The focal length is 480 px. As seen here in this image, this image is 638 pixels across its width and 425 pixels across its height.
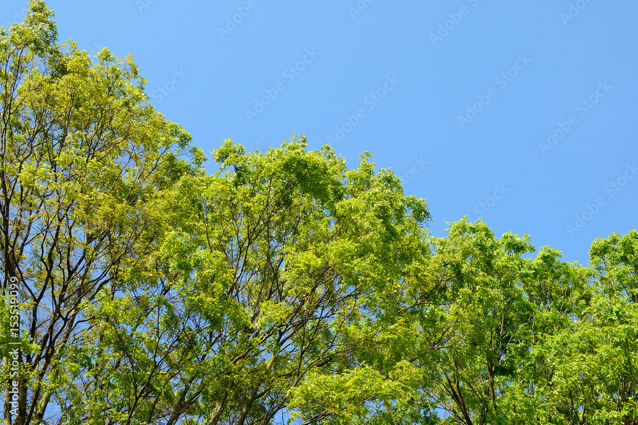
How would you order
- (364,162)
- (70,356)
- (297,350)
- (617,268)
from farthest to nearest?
(617,268)
(364,162)
(297,350)
(70,356)

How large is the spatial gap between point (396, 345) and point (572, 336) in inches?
191

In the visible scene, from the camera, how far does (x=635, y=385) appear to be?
11.3m

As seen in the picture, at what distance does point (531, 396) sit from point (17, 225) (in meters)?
13.0

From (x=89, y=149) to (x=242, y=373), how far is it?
6.71 metres

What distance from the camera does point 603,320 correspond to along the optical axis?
1292 cm

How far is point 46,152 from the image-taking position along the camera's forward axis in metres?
11.8

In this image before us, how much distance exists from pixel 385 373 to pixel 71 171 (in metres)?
8.44

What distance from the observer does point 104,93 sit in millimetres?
12008

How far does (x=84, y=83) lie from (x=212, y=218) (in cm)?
472

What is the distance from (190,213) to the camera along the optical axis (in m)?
11.2

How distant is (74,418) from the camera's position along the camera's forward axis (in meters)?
8.51

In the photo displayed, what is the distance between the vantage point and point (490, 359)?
1397 centimetres

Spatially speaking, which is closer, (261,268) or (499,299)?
(261,268)

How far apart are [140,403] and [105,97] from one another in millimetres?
7392

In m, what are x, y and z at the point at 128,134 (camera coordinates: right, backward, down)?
(-4.81, -12.17, -1.96)

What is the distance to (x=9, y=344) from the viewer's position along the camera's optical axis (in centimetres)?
748

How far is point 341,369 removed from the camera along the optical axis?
1121 cm

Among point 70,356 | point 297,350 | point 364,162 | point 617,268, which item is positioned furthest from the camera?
point 617,268

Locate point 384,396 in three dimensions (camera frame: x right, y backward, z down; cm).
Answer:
(115, -849, 324)

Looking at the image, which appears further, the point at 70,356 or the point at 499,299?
the point at 499,299

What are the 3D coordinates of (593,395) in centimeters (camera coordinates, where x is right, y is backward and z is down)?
(664, -1169, 444)

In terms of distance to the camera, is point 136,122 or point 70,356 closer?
point 70,356
